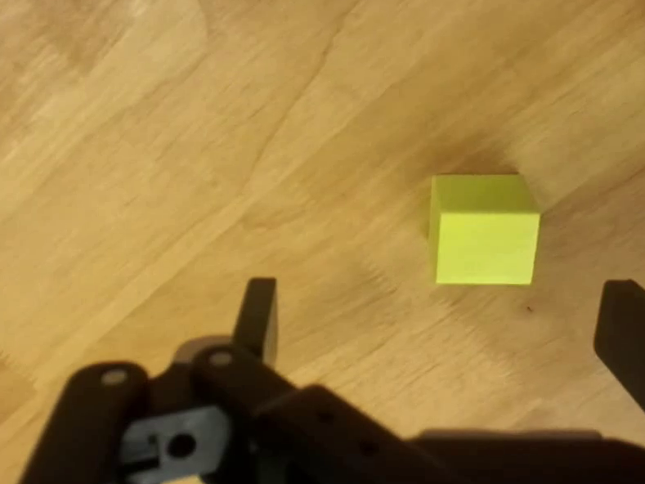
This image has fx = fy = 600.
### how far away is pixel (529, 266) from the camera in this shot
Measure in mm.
212 mm.

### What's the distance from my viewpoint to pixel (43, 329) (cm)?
26.6 cm.

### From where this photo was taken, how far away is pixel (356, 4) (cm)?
20.6 cm.

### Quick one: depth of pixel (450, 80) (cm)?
21.5 cm.

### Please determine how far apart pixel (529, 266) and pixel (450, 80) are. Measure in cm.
7.2 cm.

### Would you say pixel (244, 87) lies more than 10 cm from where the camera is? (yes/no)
Yes.

